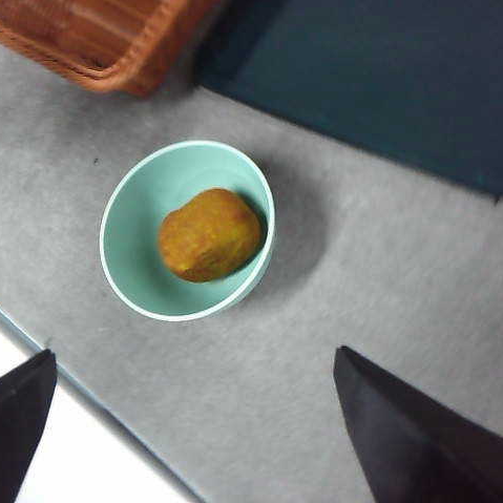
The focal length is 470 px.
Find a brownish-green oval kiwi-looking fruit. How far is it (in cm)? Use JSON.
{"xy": [211, 235], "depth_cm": 30.1}
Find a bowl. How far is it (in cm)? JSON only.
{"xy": [188, 167], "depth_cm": 33.3}
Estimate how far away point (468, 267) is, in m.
0.280
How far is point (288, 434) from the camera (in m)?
0.292
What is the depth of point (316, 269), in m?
0.315
